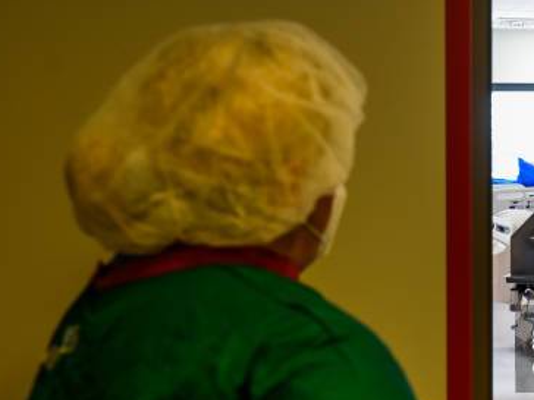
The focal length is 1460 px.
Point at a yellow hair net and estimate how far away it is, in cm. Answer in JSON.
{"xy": [216, 139], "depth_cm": 135.0}
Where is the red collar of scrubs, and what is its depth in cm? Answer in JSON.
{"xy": [189, 263], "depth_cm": 137.6}
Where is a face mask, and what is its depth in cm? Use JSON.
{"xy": [332, 223], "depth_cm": 142.6}
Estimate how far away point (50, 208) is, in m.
1.82
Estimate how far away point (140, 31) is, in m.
1.81
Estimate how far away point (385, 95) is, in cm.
185.7
